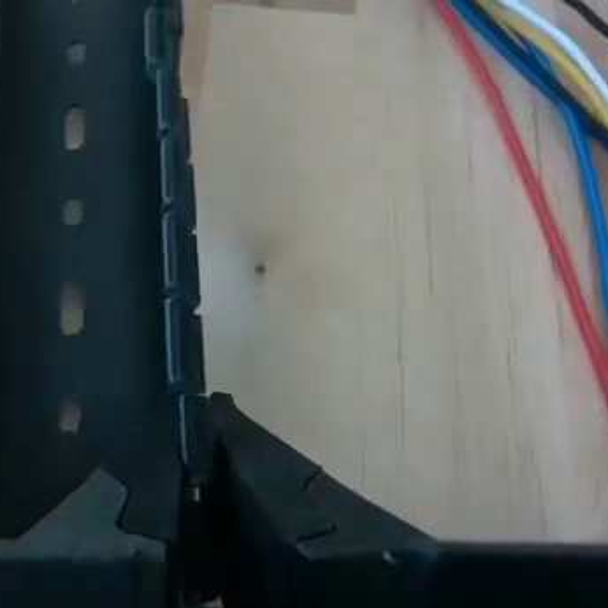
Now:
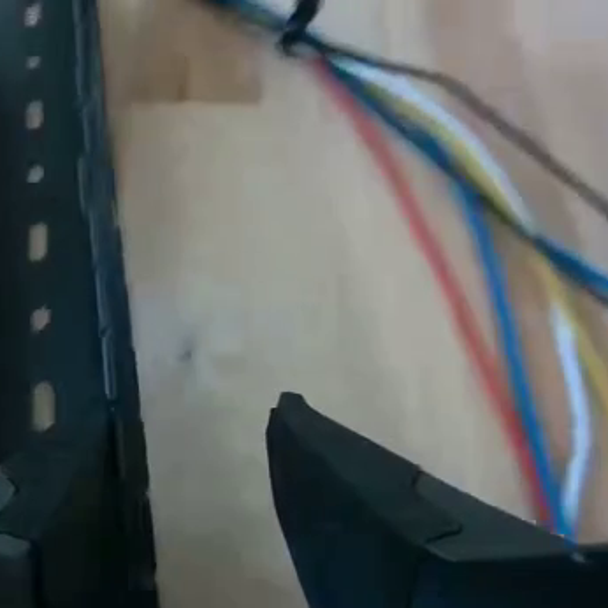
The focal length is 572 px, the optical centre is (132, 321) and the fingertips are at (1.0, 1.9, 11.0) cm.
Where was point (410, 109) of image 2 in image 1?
[523, 25]
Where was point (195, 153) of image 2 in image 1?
[280, 62]
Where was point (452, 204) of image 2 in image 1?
[556, 128]
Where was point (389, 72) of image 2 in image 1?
out of view
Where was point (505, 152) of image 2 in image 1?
out of view
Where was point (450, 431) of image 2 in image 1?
[535, 368]
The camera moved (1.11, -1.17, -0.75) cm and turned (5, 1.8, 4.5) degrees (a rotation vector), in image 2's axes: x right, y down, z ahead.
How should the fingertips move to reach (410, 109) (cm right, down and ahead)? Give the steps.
Same point in image 1: (523, 25)
Lens distortion: small
Corrected for the turn = (523, 25) rotated by (-5, -1.8, -4.5) degrees = (461, 64)
Disparity in x = 461 - 410 = 51 px
Pixels from centre = 461 - 132 = 329 px
Depth = (focal length * move right - pixels from centre * move ahead) / disparity = (572 * 1.11 - 329 * (-0.75)) / 51 = (634.92 - (-246.75)) / 51 = 881.67 / 51 = 17.3 cm
Right of the camera = (x - centre x) * depth / focal length = (410 - 132) * 17.3 / 572 = 8.4 cm
Down from the camera = (y - centre y) * depth / focal length = (109 - 321) * 17.3 / 572 = -6.4 cm
Offset = (right, down, depth) - fingertips = (8.4, -6.4, 17.3) - (1.0, 1.9, 11.0) = (7.4, -8.3, 6.3) cm
Between the fingers? no
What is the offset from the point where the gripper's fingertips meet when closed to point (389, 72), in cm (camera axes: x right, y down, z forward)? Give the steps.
Same point in image 1: out of view, so can't triangulate
Depth ~ 18.8 cm
Right of the camera = (x - centre x) * depth / focal length = (389 - 132) * 18.8 / 572 = 8.4 cm
Down from the camera = (y - centre y) * depth / focal length = (72 - 321) * 18.8 / 572 = -8.2 cm
Offset = (right, down, depth) - fingertips = (8.4, -8.2, 18.8) - (1.0, 1.9, 11.0) = (7.4, -10.1, 7.8) cm
Between the fingers? no
